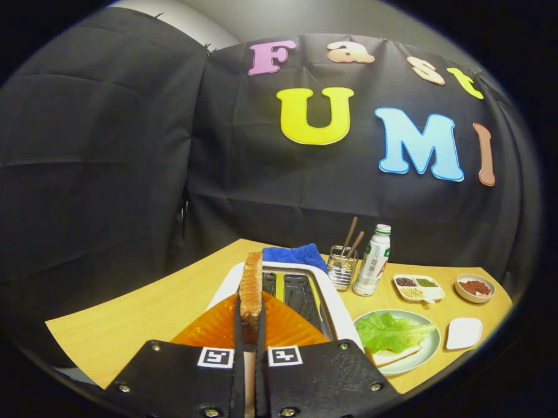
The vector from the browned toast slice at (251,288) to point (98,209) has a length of 74.8 centimeters.
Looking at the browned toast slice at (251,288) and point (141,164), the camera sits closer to the browned toast slice at (251,288).
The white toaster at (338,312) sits 13.5 centimeters from the camera.
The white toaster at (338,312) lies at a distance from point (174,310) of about 31.1 centimeters.
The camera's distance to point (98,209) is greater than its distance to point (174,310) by 22.5 centimeters.
